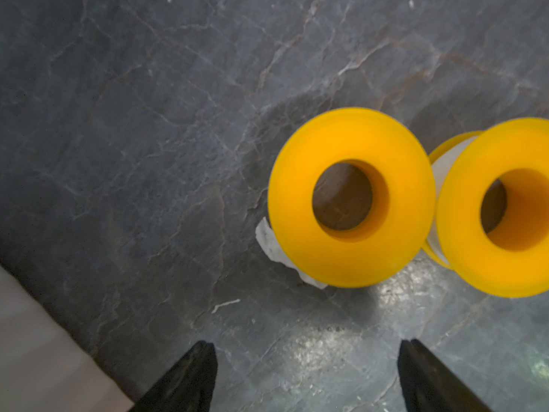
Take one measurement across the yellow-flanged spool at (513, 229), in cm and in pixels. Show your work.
True size ≈ 5.8 cm
Edges: (509, 296), (521, 118)
Apparent size = √((521 − 509)² + (296 − 118)²) = 178 px
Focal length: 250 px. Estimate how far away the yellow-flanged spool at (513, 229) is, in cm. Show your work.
Depth = focal length × true size ÷ apparent size = 250 × 5.8 ÷ 178 = 8.1 cm
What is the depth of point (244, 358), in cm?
12.0
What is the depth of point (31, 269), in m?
0.115
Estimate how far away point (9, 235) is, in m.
0.113
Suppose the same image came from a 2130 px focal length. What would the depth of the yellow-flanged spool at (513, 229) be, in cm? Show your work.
Depth = focal length × true size ÷ apparent size = 2130 × 5.8 ÷ 178 = 69.4 cm
